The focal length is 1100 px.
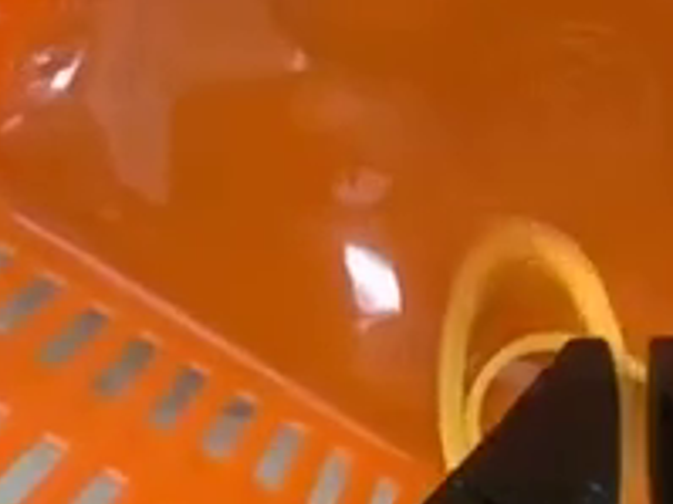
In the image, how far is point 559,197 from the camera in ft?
0.447

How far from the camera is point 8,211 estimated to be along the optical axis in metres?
0.148

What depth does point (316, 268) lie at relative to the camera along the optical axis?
0.144 metres

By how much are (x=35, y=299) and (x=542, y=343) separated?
0.062 m

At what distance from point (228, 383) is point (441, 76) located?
47 millimetres

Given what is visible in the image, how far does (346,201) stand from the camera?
141mm

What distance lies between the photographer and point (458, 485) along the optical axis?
75mm

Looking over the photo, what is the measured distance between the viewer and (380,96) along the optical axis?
0.450 feet

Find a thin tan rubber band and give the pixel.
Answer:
[552, 302]

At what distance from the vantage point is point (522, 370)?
139 millimetres

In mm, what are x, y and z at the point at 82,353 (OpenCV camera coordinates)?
(-29, 12, 137)

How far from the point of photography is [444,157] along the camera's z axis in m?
0.138

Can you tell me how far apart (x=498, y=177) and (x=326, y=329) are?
0.030m

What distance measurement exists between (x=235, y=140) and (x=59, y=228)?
0.025m

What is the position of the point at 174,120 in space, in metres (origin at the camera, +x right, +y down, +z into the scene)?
(-0.019, -0.017, 0.142)
